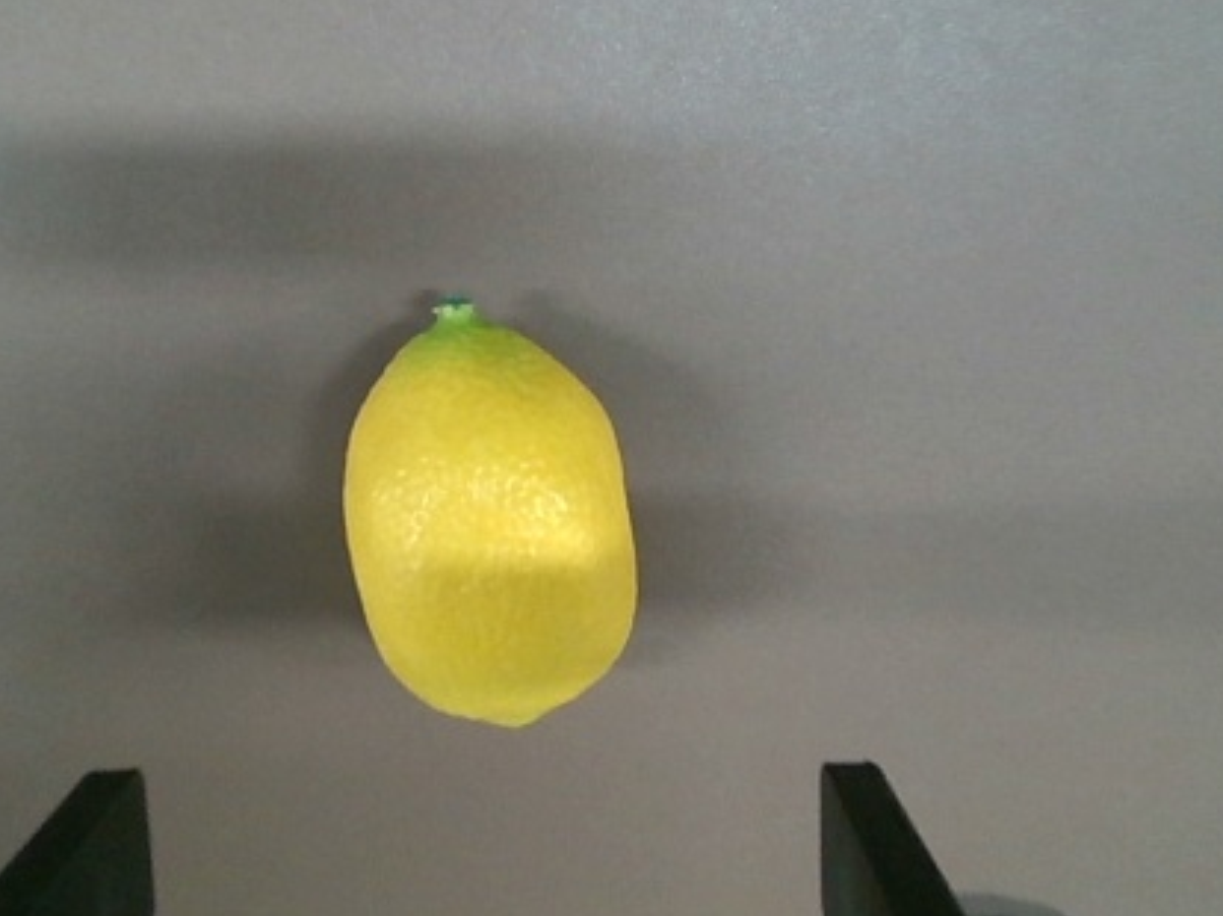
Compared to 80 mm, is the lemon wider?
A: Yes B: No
B
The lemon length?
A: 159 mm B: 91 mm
B
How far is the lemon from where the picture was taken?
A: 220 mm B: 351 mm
A
